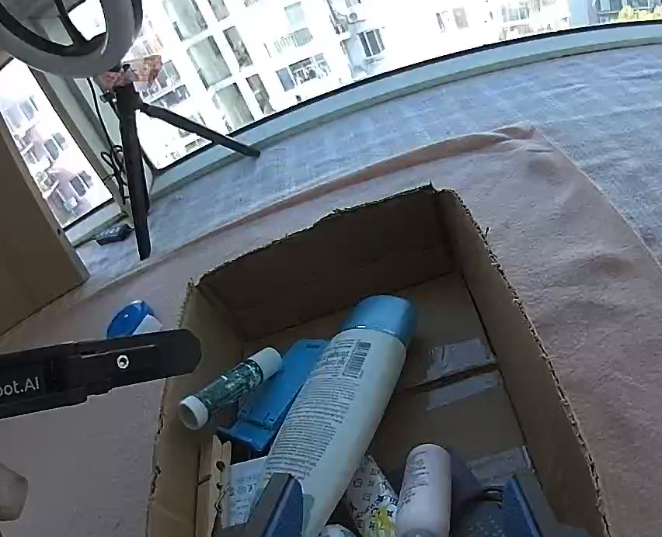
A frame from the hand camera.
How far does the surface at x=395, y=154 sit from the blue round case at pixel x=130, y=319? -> Close to 0.295 m.
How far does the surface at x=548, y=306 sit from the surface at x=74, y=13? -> Close to 0.540 m.
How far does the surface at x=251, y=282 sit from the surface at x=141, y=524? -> Close to 0.169 m.
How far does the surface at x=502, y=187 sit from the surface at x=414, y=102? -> Close to 0.252 m.
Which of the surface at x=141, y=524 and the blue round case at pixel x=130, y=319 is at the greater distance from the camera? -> Probably the blue round case at pixel x=130, y=319.
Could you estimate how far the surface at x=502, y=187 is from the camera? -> It's about 0.356 m away.
